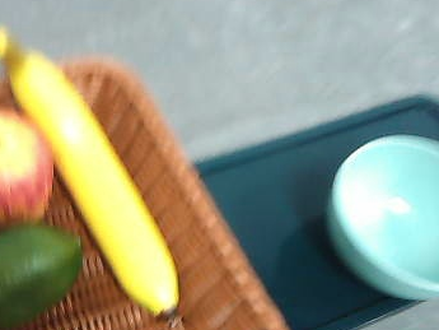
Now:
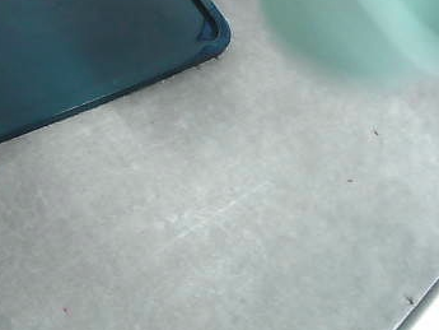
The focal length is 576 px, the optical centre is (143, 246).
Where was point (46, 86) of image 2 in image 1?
[352, 293]
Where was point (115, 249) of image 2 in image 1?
out of view
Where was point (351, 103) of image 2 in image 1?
out of view
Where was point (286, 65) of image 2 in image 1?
out of view
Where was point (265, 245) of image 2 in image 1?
out of view
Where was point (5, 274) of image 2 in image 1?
out of view
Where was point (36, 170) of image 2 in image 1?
out of view
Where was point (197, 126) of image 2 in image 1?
out of view
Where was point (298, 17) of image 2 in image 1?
out of view
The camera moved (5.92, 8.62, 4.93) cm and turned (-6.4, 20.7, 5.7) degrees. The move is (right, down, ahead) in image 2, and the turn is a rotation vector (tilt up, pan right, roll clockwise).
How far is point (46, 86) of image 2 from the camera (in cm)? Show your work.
Same point in image 1: (352, 293)
Lens distortion: small
Without the rotation = (352, 293) rotated by (6.4, -20.7, -5.7) degrees = (136, 217)
Shift in y = 217 − 86 = 131 px
Pixels from centre = 217 − 246 = -29 px
Depth = (focal length × move down − pixels from centre × move ahead) / shift = (576 × 8.62 − (-29) × 4.93) / 131 = (4965.12 − (-142.97)) / 131 = 5108.09 / 131 = 39.0 cm
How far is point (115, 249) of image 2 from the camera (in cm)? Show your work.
Same point in image 1: out of view, so can't triangulate
Estimated depth ≈ 36.6 cm
